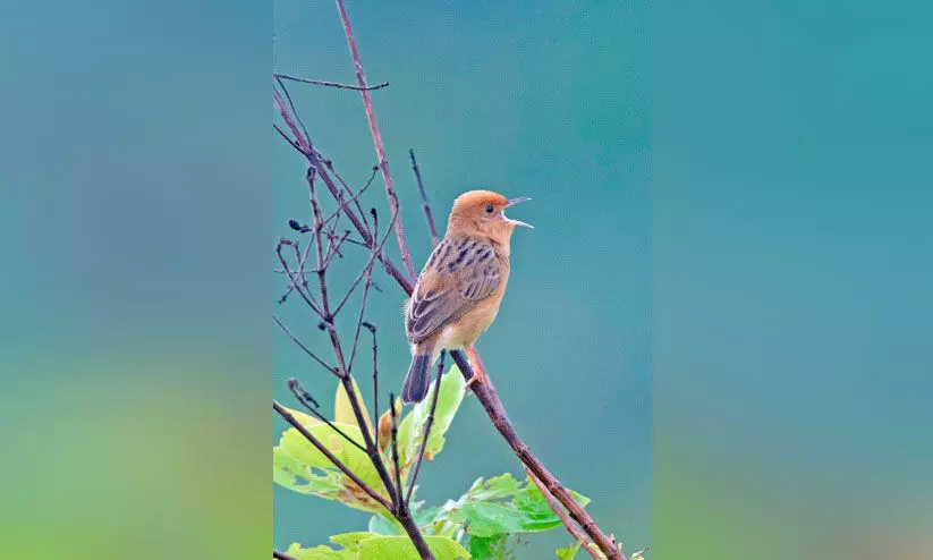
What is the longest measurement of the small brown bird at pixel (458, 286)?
10.5cm
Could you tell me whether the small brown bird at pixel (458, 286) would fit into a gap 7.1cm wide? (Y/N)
Y
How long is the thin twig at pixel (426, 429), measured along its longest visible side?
5.9cm
